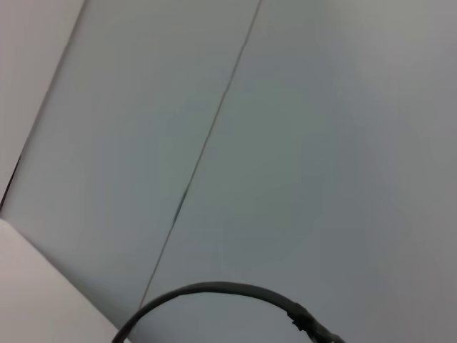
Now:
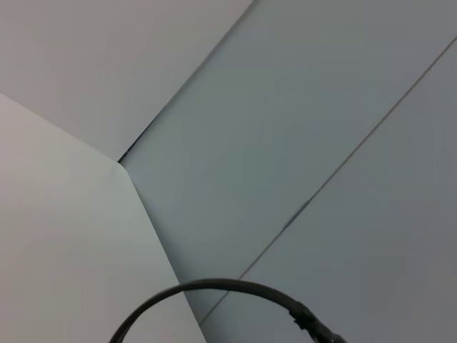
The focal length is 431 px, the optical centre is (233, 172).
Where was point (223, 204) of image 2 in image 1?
[113, 219]
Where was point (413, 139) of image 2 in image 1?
[251, 105]
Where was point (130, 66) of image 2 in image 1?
out of view
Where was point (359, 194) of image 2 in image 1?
[225, 165]
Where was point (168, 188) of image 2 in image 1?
[56, 224]
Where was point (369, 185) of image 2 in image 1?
[230, 155]
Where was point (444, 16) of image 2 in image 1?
out of view
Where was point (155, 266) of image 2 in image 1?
[65, 303]
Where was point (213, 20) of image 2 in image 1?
[43, 48]
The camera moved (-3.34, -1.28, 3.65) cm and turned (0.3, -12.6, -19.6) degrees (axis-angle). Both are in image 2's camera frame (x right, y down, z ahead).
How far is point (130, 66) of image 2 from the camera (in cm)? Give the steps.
Match in image 1: out of view, so can't triangulate
Depth by eye: about 73.9 cm
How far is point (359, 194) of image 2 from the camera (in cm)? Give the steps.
Match in image 1: (225, 165)
Lens distortion: small
Corrected for the turn = (225, 165) rotated by (-0.3, 12.6, 19.6) degrees = (322, 181)
Parallax in x = 322 - 359 = -37 px
Pixels from centre = 322 - 233 = 89 px
Depth = (focal length * move right - pixels from centre * move ahead) / parallax = (431 * (-3.34) - 89 * 3.65) / (-37) = (-1439.54 - 324.85) / (-37) = -1764.39 / (-37) = 47.7 cm
